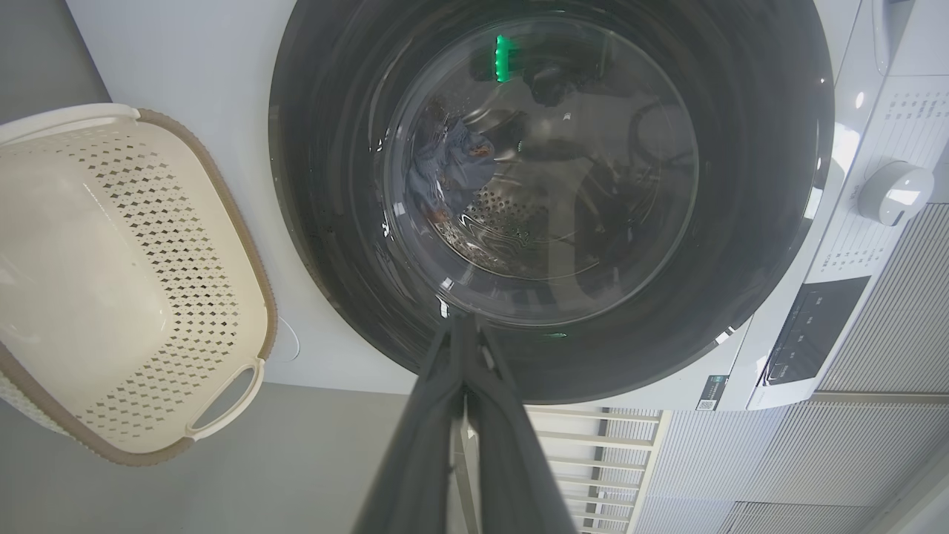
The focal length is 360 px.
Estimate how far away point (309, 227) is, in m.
0.345
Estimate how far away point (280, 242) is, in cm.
41.1
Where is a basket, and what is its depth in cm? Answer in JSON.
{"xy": [139, 310], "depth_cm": 40.9}
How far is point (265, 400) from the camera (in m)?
0.578
